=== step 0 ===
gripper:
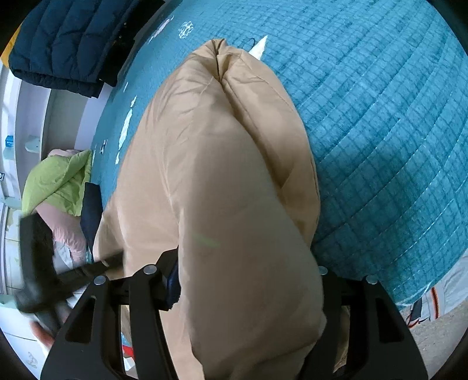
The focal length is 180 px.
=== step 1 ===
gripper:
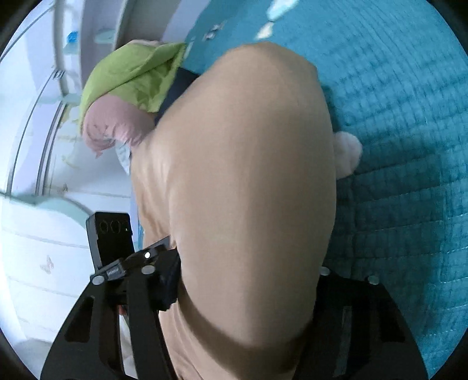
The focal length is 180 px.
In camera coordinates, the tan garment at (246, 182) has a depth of 3 in.
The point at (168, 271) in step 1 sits 3 in from the camera.
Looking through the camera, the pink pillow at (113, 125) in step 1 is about 23 in away.
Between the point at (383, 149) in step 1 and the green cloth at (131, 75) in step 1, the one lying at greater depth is the green cloth at (131, 75) in step 1.
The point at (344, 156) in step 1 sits 4 in from the camera.
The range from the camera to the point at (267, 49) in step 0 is 5 in.
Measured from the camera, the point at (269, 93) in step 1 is 3 in away.
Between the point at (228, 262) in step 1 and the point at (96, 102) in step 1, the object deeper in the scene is the point at (96, 102) in step 1.
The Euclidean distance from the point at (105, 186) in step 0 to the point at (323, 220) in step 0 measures 23 in.
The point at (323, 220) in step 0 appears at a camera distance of 4 in.
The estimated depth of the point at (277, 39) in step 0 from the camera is 5 in.
